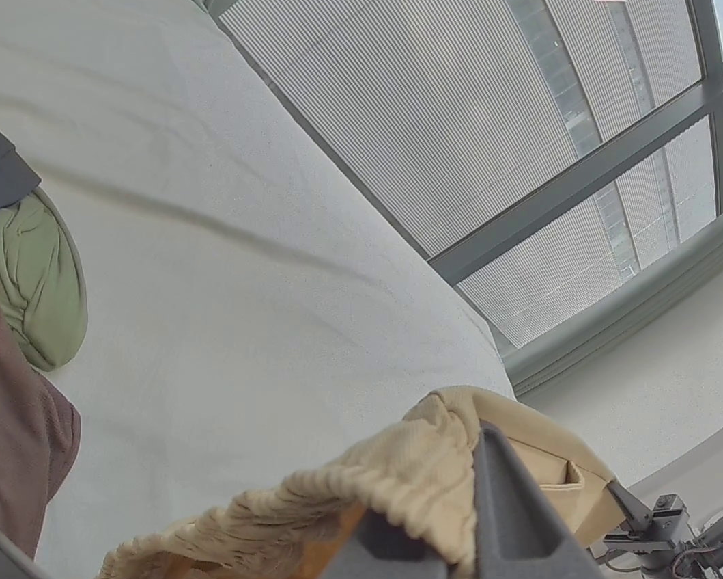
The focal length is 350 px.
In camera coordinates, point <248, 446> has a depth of thirty-seven centimetres.
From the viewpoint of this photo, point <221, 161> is fifty-nine centimetres away.
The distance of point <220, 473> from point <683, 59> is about one hundred ninety-eight centimetres.
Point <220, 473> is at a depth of thirty-three centimetres.
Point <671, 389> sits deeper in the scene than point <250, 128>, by seventy centimetres.
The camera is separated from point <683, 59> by ninety-one centimetres.
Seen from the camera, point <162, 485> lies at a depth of twenty-eight centimetres.
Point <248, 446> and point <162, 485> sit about eleven centimetres from each other.
